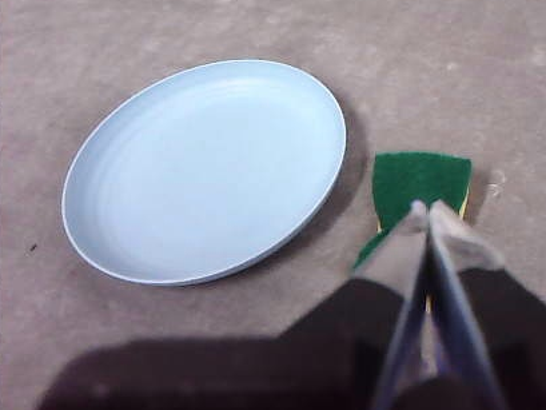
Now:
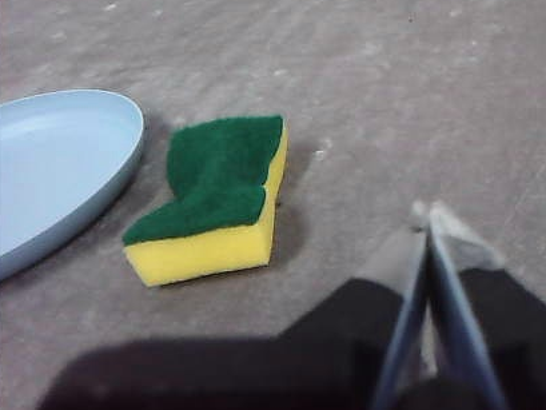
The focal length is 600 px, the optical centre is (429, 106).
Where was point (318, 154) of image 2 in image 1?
[492, 187]
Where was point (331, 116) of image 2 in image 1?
[504, 141]
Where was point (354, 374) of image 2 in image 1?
on the gripper
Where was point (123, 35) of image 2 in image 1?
out of view
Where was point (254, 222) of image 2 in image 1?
hidden
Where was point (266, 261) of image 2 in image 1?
hidden
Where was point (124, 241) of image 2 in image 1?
hidden
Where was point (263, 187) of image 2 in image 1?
hidden
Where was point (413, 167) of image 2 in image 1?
out of view
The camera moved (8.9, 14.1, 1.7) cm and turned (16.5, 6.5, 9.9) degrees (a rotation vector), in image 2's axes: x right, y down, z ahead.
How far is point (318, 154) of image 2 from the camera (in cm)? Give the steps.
Match in image 1: (492, 187)
Lens distortion: small
Corrected for the turn = (492, 187) rotated by (-16.5, -6.5, -9.9) degrees = (456, 366)
Shift in y = 366 - 154 = 212 px
Pixels from centre = 366 - 106 = 260 px
Depth = (focal length · move down - pixels from centre · move ahead) / shift = (600 · 14.1 - 260 · 1.7) / 212 = (8460 - 442) / 212 = 8018 / 212 = 37.8 cm
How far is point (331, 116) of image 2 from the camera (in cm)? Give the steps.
Match in image 1: (504, 141)
Lens distortion: small
Corrected for the turn = (504, 141) rotated by (-16.5, -6.5, -9.9) degrees = (458, 312)
Shift in y = 312 - 116 = 196 px
Pixels from centre = 312 - 106 = 206 px
Depth = (focal length · move down - pixels from centre · move ahead) / shift = (600 · 14.1 - 206 · 1.7) / 196 = (8460 - 350.2) / 196 = 8109.8 / 196 = 41.4 cm
